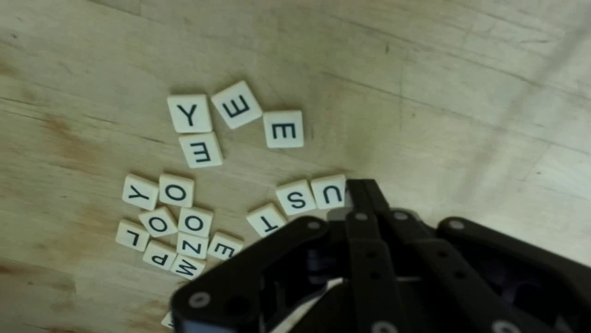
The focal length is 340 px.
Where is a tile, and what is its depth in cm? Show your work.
Location: (234, 102)
Edge pixels: (227, 88), (246, 123)
Apparent span = √((246 - 227)² + (123 - 88)²) = 40 px
Physical span ≈ 1.9 cm
Depth = focal length · physical span / apparent span = 340 · 1.9 / 40 = 16.1 cm
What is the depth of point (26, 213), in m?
0.213
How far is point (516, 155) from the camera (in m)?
0.169
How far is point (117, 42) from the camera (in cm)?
15.4
